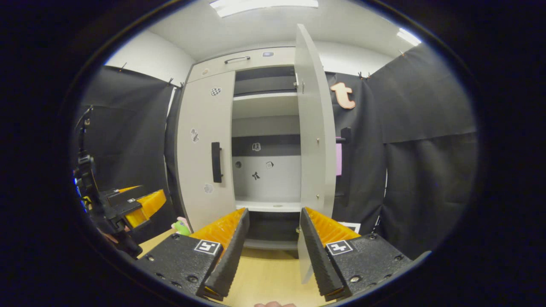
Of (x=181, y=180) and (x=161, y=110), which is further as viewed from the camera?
(x=161, y=110)

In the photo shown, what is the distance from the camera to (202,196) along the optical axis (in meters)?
0.471

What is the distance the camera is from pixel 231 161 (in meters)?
0.458

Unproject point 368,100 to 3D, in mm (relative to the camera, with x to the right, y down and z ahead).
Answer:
(797, -540, 855)

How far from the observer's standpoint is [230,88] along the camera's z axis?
44.0 centimetres

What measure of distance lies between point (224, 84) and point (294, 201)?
655mm

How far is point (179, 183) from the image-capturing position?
1.560ft

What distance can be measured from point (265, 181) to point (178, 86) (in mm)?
1330

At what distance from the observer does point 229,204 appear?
1.518 feet

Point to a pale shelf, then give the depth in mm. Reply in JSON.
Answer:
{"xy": [266, 205], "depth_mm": 525}

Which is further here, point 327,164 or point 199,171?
point 199,171

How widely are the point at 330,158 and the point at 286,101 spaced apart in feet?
1.268

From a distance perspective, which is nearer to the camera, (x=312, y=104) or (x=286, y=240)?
(x=312, y=104)

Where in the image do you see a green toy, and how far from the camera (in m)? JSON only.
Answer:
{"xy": [181, 225], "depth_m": 0.595}

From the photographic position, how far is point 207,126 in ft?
1.477

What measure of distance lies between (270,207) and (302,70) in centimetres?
51.8

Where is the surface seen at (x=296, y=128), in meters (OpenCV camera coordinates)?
(0.123, -0.170, 0.716)

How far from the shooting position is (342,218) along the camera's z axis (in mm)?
923

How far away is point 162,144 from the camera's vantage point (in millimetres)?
887
